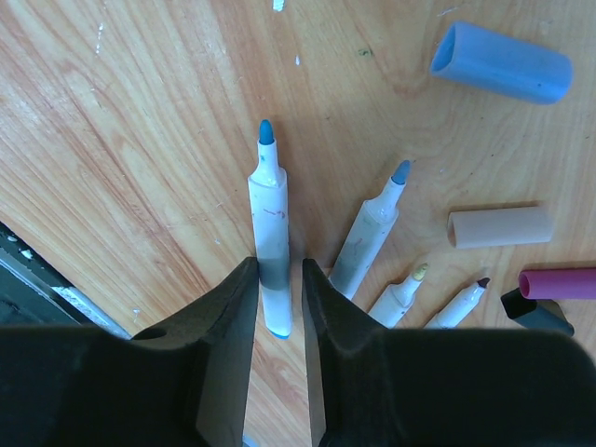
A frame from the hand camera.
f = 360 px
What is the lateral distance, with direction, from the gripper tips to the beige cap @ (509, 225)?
77 mm to the right
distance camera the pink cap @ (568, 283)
136 mm
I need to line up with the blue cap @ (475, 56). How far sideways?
48 mm to the right
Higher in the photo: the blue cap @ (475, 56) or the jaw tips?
The blue cap @ (475, 56)
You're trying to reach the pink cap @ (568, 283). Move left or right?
Right
